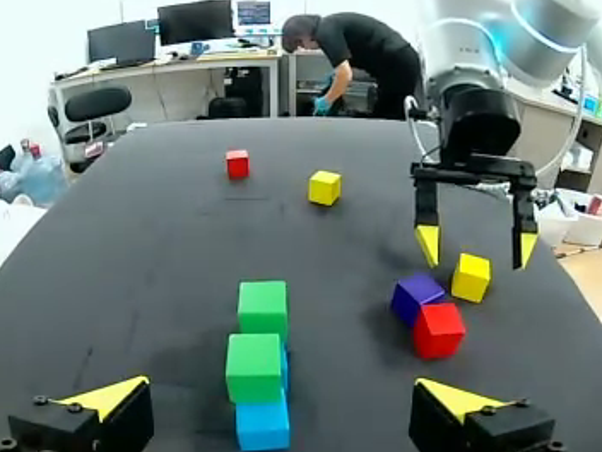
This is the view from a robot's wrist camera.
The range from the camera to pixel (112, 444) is 3 inches.
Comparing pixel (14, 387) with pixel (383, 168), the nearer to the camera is pixel (14, 387).
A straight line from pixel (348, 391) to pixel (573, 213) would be 82 inches long.
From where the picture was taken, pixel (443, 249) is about 15 inches away.
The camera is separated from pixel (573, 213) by 64 inches.
